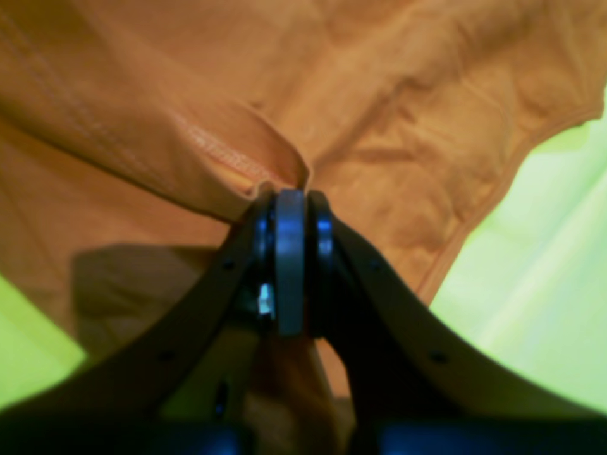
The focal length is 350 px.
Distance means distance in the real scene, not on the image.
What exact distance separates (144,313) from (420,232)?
0.395 feet

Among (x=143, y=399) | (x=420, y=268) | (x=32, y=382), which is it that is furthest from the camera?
(x=420, y=268)

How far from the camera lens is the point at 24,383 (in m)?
0.11

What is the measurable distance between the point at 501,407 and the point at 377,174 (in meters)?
0.12

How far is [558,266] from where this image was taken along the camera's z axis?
22.7cm

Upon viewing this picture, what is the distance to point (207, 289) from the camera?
0.245 feet

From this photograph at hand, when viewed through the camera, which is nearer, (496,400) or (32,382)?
(496,400)

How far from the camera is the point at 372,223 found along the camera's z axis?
0.502 feet

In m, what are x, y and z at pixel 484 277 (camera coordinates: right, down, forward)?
(0.107, 0.030, 0.207)

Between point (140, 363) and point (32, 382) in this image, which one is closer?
point (140, 363)

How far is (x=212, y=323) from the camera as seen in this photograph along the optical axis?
6.4 cm

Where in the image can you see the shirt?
(398, 95)

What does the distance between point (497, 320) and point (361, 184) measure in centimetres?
13.3

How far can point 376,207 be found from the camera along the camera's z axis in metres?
0.15

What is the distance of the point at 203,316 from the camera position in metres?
0.07

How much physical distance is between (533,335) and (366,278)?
0.20 meters

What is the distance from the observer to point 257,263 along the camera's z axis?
8.9 cm

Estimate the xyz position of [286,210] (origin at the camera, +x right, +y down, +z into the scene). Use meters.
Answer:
(-0.005, -0.005, 0.097)
